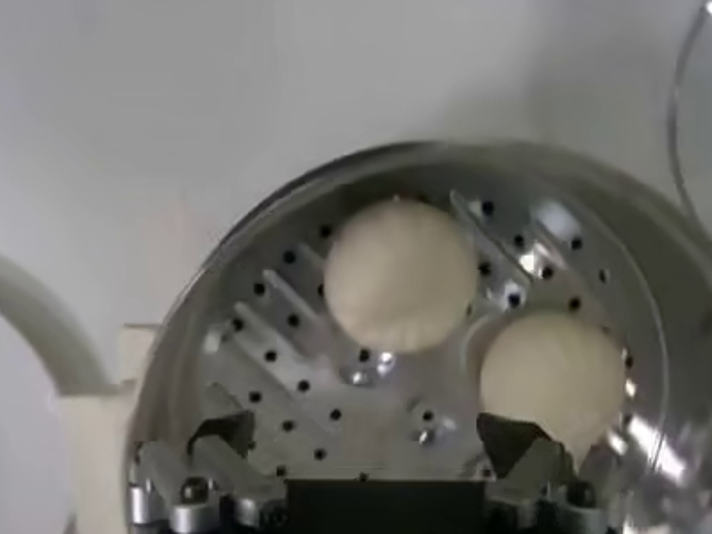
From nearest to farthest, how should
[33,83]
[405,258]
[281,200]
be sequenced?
[281,200] < [405,258] < [33,83]

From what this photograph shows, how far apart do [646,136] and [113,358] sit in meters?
0.451

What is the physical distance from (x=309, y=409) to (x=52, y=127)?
27.4cm

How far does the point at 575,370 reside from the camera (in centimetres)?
29.4

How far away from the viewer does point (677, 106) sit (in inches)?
18.59

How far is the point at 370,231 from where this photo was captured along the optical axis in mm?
277

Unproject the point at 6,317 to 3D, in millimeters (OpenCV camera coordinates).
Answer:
(-248, 35, 409)

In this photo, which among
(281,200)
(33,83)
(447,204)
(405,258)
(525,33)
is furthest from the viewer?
(525,33)

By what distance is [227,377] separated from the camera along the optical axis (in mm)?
313

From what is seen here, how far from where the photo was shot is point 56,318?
0.434m

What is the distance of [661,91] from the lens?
47.2cm

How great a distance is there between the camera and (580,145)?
18.51 inches

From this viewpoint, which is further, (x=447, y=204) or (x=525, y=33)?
(x=525, y=33)

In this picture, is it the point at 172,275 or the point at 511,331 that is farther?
the point at 172,275

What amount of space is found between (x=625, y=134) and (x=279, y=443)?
0.358 m

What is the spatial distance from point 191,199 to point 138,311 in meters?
0.094

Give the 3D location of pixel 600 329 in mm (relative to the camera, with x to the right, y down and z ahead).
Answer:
(127, 33, 310)

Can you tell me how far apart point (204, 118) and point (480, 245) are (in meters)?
0.229

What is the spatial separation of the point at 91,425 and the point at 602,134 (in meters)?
0.415

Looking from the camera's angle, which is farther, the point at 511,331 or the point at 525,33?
the point at 525,33

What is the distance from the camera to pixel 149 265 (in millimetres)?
437

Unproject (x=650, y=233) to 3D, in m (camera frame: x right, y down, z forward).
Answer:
(0.134, -0.015, 0.274)

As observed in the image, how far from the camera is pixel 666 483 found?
32.8cm
